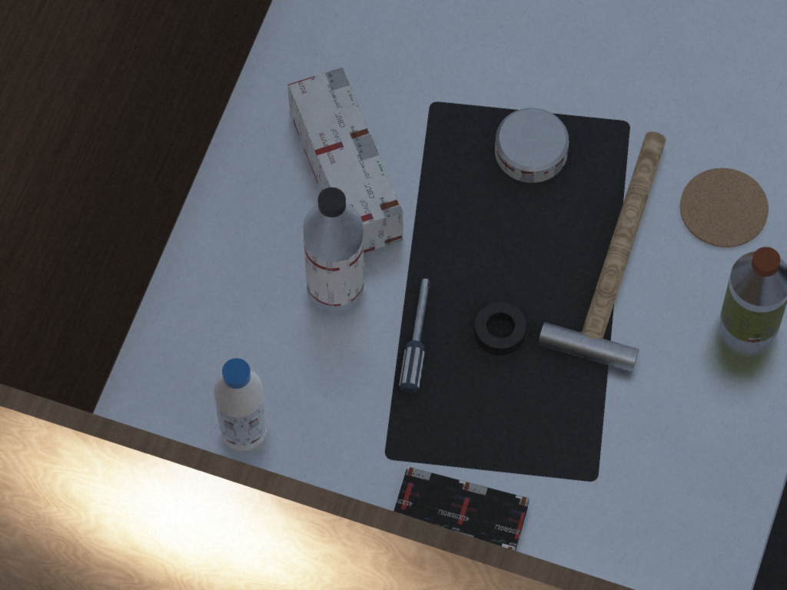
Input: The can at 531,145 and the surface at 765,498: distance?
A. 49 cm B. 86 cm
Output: A.
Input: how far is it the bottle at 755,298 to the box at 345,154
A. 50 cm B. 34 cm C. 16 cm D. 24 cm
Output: A.
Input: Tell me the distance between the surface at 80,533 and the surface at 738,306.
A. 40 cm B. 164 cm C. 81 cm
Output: C.
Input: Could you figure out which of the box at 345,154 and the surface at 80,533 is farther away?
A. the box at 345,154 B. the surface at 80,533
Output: A.
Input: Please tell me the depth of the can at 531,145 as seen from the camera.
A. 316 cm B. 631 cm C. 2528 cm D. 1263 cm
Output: A.
